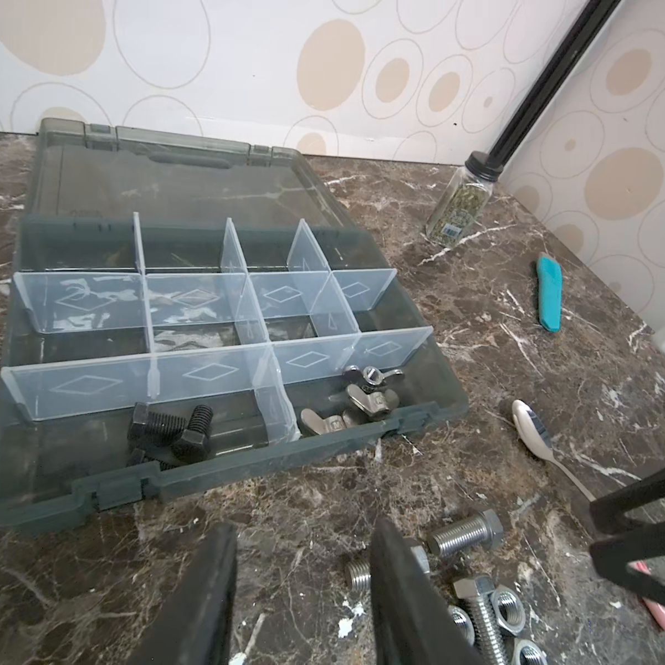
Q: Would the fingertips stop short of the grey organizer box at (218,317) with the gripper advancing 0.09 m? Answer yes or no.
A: yes
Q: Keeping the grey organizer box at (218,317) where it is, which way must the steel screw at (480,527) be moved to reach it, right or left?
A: left
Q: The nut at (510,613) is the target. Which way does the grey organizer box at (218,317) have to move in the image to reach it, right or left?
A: right
